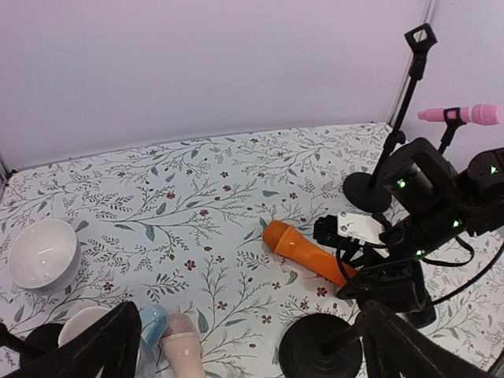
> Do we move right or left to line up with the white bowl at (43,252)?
Left
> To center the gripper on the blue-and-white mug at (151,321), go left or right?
Left
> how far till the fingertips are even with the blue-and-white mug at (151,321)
8.2 cm
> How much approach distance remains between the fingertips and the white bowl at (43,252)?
17.6 cm
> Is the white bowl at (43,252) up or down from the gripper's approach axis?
Down
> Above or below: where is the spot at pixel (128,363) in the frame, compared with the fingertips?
Below
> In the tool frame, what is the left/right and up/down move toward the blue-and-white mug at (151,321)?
9.4 cm to the left / 12.5 cm down
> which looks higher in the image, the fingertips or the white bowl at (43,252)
The white bowl at (43,252)
